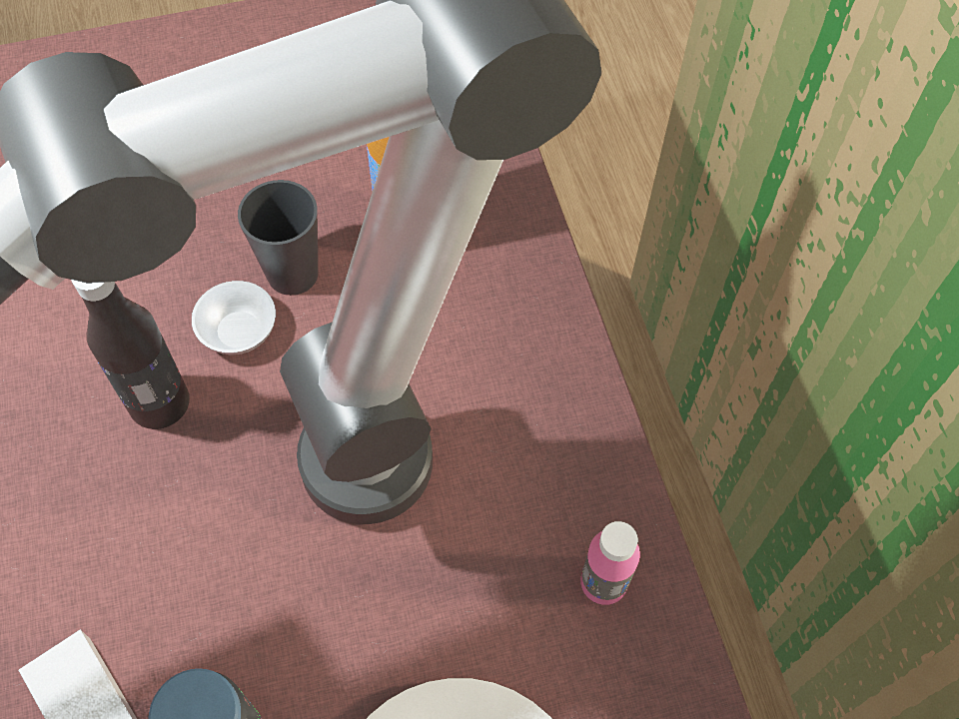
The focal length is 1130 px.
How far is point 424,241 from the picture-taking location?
74.5 cm

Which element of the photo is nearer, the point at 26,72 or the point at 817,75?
the point at 26,72

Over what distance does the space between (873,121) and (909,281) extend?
0.175 meters

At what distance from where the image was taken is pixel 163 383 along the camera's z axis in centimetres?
103.7

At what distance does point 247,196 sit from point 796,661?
3.976ft

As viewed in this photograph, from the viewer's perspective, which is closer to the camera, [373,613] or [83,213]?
[83,213]

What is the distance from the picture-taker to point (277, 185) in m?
1.106

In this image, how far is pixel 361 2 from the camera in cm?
136.9

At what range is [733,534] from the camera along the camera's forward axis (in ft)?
6.484

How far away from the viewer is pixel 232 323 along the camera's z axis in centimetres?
114.9

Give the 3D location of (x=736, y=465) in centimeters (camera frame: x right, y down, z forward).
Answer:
(42.8, 17.7, 188.0)

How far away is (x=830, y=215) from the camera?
135.1cm

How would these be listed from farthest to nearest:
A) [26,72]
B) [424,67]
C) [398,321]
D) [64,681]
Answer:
[64,681] > [398,321] > [26,72] > [424,67]

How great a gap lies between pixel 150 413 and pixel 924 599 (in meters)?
0.913

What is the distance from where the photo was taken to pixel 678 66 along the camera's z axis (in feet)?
8.320

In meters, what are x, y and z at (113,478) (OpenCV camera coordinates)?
(-0.347, 0.113, 1.070)

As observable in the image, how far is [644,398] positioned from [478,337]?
3.418ft
